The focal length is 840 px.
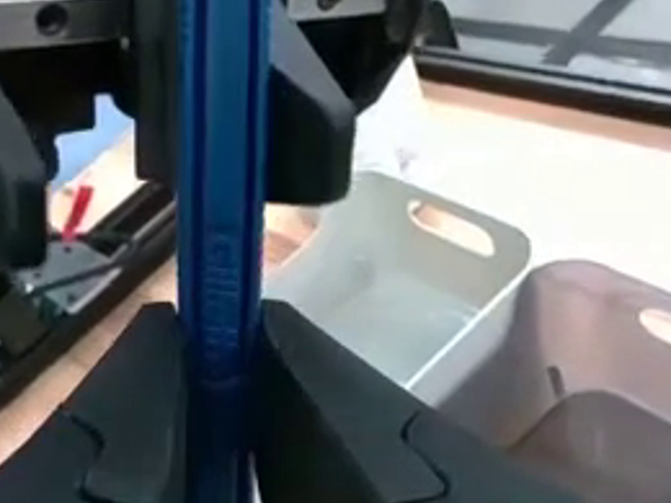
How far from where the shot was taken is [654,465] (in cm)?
41.6

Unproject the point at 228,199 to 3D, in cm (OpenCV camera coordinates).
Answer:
(-1.2, -0.6, 9.4)

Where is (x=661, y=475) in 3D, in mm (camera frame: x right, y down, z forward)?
(138, 97, 411)

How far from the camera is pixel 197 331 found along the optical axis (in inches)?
3.79

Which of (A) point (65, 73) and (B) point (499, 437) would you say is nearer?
(A) point (65, 73)

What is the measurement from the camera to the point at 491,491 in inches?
2.58

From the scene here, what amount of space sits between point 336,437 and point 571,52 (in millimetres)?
2341

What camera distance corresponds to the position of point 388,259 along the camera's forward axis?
534 mm

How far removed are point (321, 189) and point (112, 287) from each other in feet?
1.728

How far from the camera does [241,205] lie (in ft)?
0.311

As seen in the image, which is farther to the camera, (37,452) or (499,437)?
(499,437)

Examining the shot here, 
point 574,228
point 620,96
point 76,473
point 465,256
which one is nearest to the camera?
point 76,473

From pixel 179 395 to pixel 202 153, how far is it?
0.094ft

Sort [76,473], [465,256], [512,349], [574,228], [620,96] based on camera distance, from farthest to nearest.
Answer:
[620,96] → [574,228] → [465,256] → [512,349] → [76,473]

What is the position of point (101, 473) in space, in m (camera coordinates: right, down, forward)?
(-0.018, 0.017, 0.062)

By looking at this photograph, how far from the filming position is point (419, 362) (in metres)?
0.491

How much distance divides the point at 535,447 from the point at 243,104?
37.5 centimetres

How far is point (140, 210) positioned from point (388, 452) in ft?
2.016

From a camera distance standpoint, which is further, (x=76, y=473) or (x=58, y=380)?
(x=58, y=380)

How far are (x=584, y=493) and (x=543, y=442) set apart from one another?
3.2 centimetres

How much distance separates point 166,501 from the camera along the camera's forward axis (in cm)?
6.2

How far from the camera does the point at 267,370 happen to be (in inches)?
3.57

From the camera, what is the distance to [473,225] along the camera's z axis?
1.525ft
